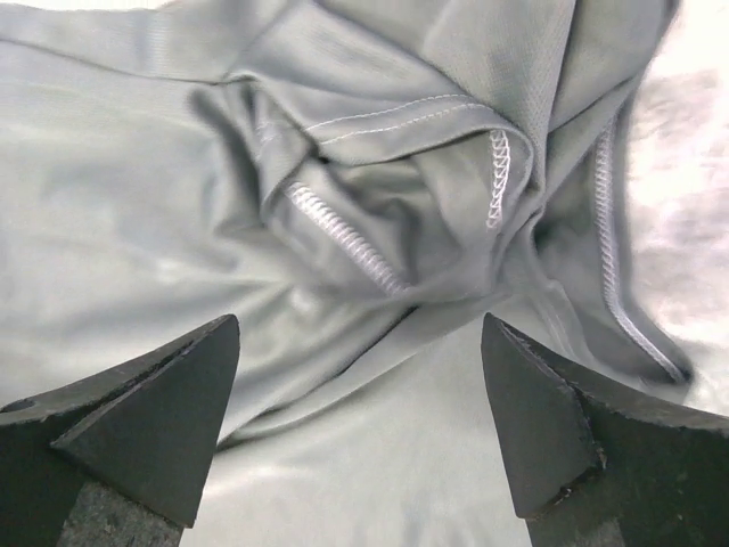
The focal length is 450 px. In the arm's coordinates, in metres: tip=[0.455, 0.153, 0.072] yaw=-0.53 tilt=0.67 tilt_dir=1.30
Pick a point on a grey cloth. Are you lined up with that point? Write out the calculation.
Grey cloth: at (358, 177)
Where the gripper would land if lowered straight down: (388, 283)
Error right in the image ≈ -0.013 m
Error up in the image ≈ 0.047 m
Image right, in the arm's axes = (cos(yaw), sin(yaw)) = (cos(-0.53), sin(-0.53)) = (0.863, -0.506)
Image up, in the arm's axes = (-sin(yaw), cos(yaw)) = (0.506, 0.863)
Move = error right × image right + error up × image up = -0.013 × (0.863, -0.506) + 0.047 × (0.506, 0.863) = (0.013, 0.047) m
New position = tip + move = (0.455, 0.153) + (0.013, 0.047) = (0.468, 0.200) m
Length of the move = √(0.013² + 0.047²) = 0.049 m
Lined up (within 0.02 m)? 0.049 ≥ 0.02, so no
